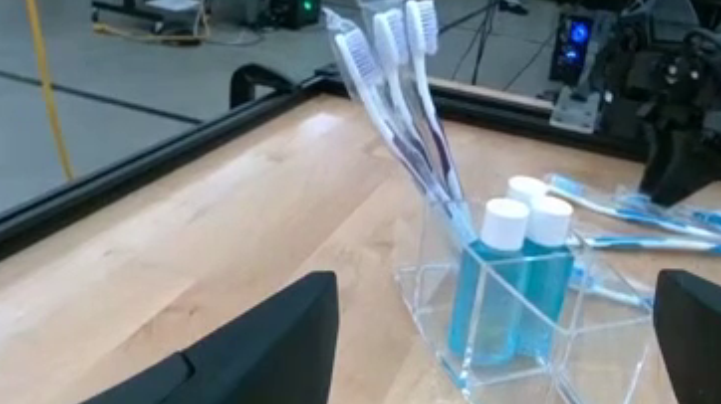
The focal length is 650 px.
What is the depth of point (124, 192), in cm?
48.5
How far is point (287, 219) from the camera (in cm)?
48.0
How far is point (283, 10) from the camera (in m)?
3.811
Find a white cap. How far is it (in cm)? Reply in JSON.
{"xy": [504, 221], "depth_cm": 33.8}
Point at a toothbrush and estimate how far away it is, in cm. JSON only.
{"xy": [417, 36], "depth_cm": 36.3}
